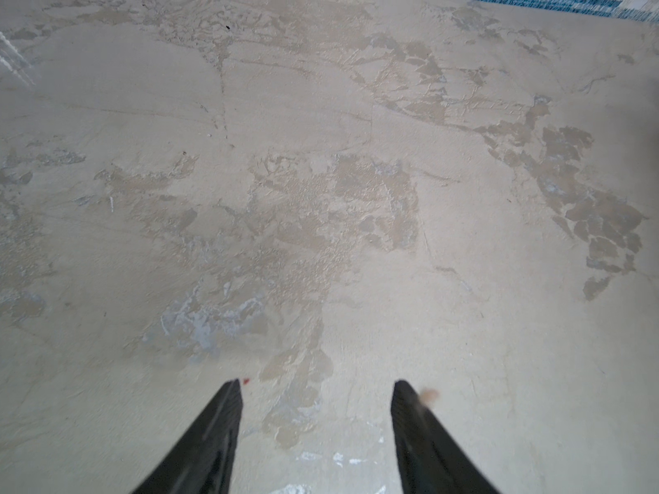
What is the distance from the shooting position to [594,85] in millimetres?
328

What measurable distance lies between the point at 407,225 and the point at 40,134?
0.985ft

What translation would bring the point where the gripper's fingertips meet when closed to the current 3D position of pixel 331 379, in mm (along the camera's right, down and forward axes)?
(6, 36, 96)

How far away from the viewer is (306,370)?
190 millimetres

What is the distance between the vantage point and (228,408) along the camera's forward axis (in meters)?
0.08

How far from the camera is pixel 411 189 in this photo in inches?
9.70

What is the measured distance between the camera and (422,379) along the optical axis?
0.20 meters

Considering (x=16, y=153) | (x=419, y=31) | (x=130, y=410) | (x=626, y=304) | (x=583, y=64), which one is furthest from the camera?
(x=583, y=64)

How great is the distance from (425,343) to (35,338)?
0.26 metres

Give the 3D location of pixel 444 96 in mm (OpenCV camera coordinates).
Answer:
(117, -145, 286)

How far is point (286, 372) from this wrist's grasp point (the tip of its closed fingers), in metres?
0.10

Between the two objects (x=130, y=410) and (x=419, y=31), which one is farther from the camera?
(x=419, y=31)

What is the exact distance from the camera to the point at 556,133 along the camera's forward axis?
29.5 cm

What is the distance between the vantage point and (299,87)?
0.851ft

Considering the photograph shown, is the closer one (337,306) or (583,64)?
(337,306)

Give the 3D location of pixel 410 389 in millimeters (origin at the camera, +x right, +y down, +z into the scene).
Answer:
(25, 41, 89)

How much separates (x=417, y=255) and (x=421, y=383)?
88 mm

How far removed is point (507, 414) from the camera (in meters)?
0.20

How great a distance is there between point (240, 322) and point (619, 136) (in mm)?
421

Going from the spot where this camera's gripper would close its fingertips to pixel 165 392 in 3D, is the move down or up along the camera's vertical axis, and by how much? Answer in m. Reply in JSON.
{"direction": "down", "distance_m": 0.037}

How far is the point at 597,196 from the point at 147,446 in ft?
1.36

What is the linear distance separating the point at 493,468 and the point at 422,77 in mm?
317

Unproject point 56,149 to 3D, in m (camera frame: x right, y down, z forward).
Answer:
(-0.213, -0.071, 0.203)

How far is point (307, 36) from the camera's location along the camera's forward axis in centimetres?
28.0

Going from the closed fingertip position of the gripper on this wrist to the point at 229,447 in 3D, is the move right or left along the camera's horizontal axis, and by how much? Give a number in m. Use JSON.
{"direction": "left", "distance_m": 0.025}

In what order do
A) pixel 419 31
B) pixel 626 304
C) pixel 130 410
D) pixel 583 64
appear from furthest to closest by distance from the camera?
pixel 583 64, pixel 419 31, pixel 626 304, pixel 130 410

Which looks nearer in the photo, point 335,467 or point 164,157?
point 335,467
